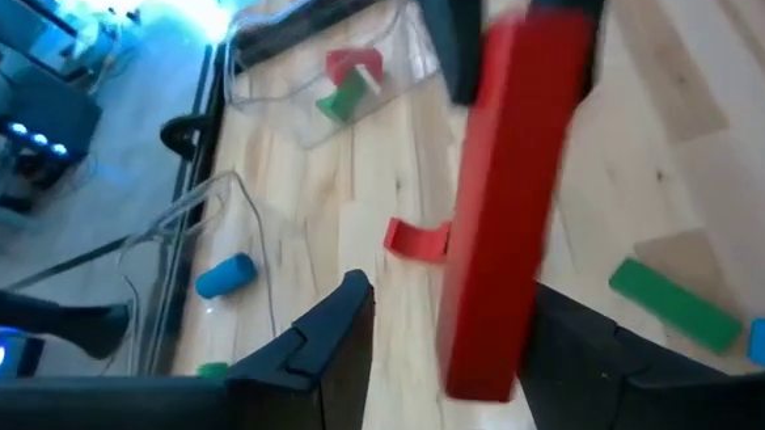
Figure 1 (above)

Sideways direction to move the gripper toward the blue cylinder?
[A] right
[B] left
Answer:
[B]
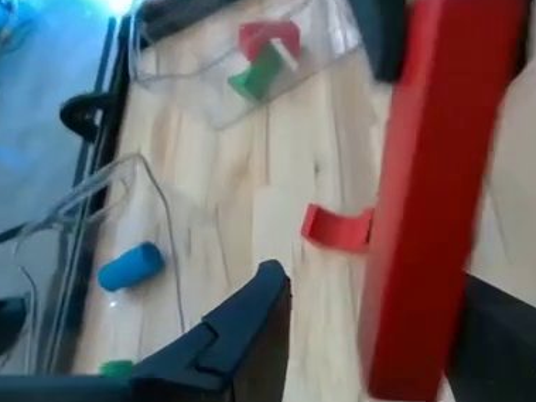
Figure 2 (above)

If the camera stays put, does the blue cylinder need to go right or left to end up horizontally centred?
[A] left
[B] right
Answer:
[B]
